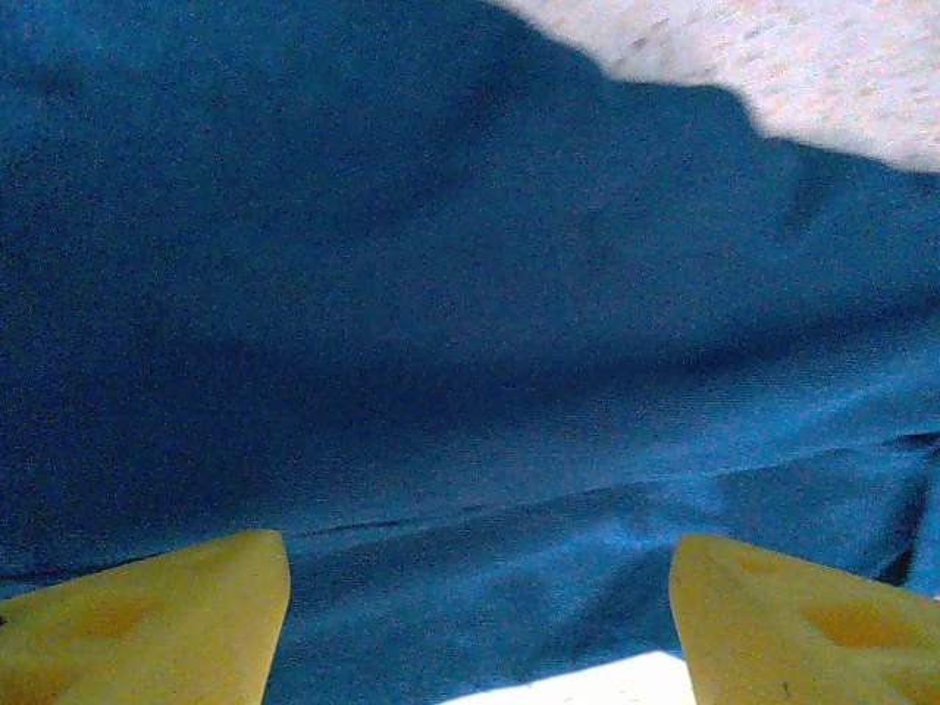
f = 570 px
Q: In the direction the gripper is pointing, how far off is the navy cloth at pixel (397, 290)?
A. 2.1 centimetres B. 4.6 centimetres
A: B.
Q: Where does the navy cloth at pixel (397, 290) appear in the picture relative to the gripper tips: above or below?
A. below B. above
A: B.
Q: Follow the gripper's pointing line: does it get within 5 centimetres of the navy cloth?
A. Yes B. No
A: A.
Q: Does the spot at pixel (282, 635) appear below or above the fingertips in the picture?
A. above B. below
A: B.
